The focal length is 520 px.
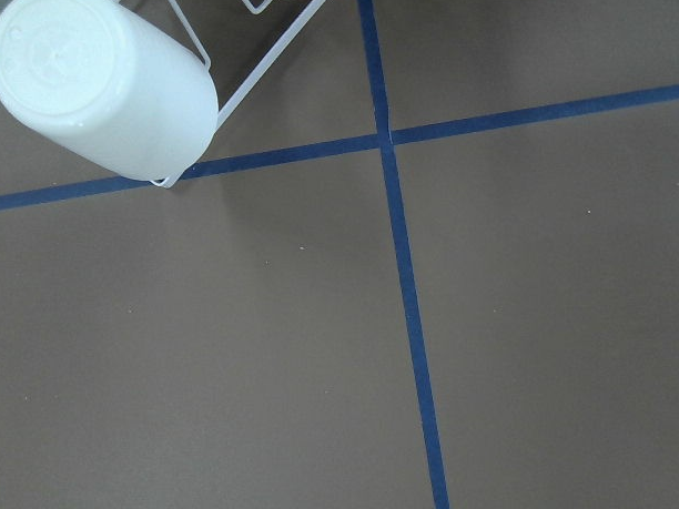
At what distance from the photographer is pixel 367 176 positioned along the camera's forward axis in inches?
13.72

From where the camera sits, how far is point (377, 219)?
349mm

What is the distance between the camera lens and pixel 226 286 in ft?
1.166

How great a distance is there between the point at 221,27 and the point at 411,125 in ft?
0.475

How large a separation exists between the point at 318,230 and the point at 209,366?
0.398ft

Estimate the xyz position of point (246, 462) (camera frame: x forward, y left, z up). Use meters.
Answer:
(0.358, 0.064, -0.144)

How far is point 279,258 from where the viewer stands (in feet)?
1.159

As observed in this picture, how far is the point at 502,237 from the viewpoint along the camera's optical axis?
0.345m

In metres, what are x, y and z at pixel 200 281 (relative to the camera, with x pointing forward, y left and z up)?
(0.356, 0.096, -0.018)

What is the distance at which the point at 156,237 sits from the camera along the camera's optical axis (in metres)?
0.357

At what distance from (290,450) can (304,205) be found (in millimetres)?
169

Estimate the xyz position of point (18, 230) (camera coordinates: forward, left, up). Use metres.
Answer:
(0.362, 0.225, 0.017)

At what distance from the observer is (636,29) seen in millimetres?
336

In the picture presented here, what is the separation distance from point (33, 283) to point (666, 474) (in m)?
0.452

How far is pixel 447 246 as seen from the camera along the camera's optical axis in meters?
0.347

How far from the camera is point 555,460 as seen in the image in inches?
13.64

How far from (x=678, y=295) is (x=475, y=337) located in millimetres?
136

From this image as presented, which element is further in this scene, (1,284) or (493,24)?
(1,284)

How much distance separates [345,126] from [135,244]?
0.165m
